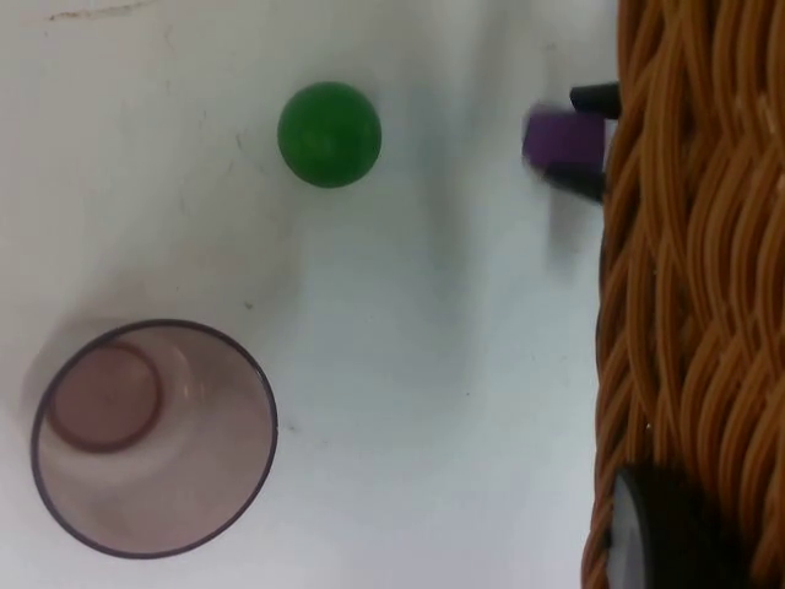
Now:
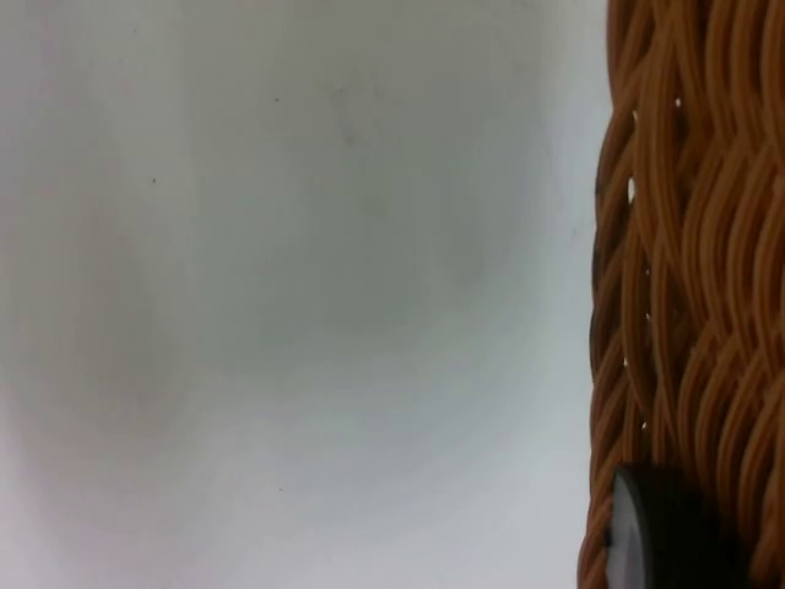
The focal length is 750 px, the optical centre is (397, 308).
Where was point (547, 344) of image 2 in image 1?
hidden
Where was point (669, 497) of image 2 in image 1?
on the gripper
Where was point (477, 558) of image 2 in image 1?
out of view
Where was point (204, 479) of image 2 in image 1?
out of view
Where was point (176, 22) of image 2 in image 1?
[489, 315]
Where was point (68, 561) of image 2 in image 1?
out of view
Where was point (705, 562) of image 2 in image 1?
on the gripper
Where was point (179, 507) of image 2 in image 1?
out of view
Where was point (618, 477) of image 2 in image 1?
on the gripper
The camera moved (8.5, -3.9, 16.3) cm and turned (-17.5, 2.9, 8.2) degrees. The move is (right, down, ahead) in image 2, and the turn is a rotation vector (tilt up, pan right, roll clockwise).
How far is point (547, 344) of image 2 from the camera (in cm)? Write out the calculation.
Match in image 1: hidden, so can't triangulate
Depth ≈ 33.3 cm
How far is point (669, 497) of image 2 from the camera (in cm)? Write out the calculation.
Match in image 1: it moves with the camera, so can't triangulate
Depth ≈ 11.3 cm
